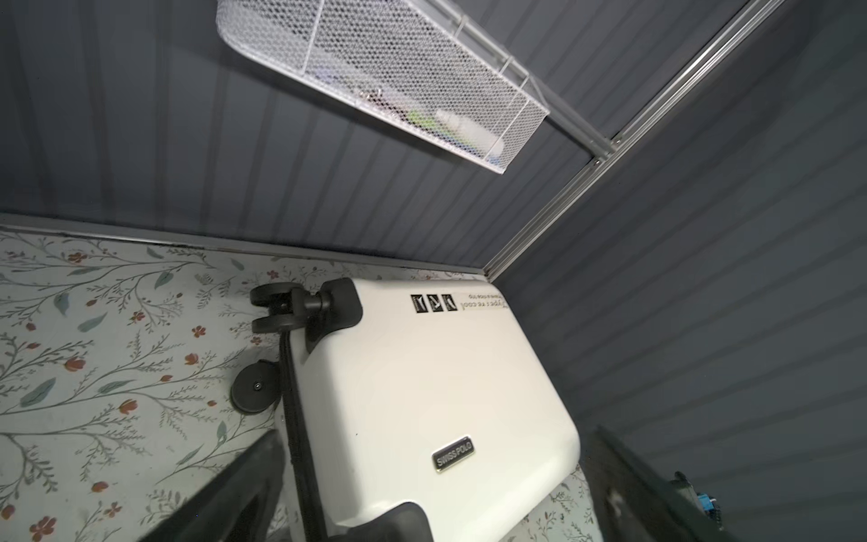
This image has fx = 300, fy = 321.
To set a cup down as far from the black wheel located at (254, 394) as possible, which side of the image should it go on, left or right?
right

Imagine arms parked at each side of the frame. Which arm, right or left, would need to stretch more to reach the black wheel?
right

